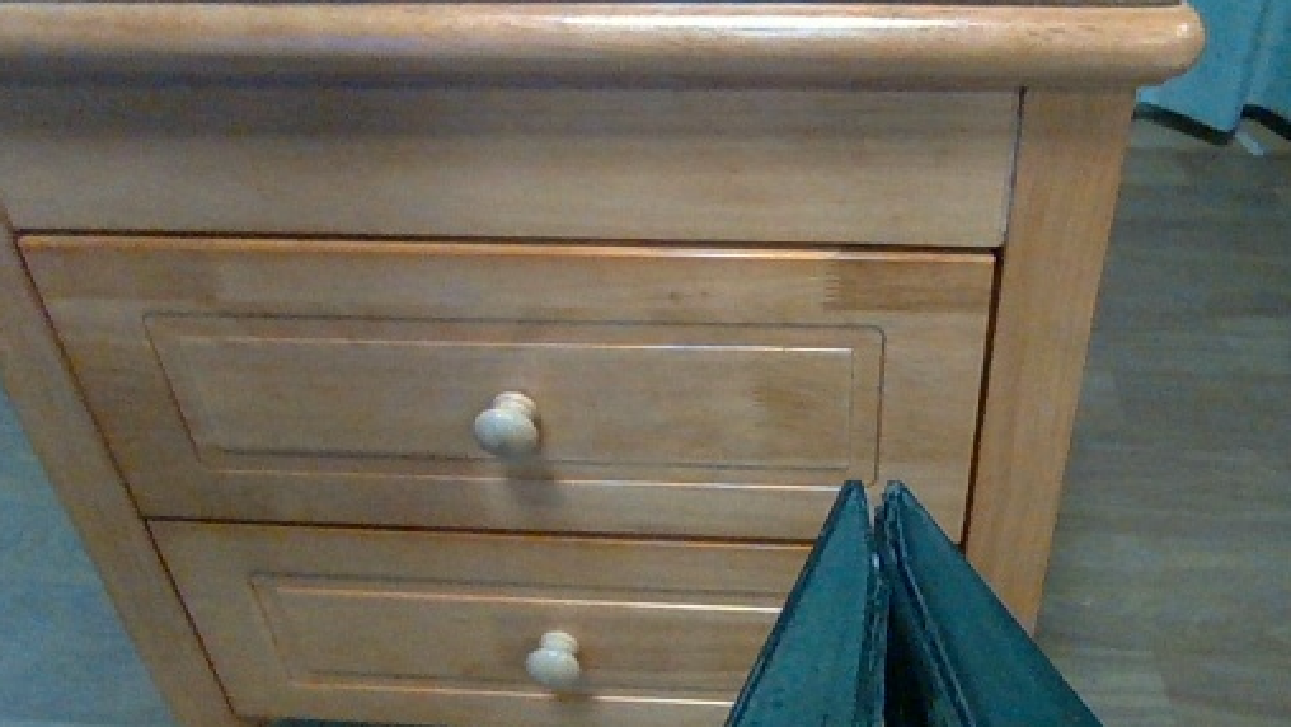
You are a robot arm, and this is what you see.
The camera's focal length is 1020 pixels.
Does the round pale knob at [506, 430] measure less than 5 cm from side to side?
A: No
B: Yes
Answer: B
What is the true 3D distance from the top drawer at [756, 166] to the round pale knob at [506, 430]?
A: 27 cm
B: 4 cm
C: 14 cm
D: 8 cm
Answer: C
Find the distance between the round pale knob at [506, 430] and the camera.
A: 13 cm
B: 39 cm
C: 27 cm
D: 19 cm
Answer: B
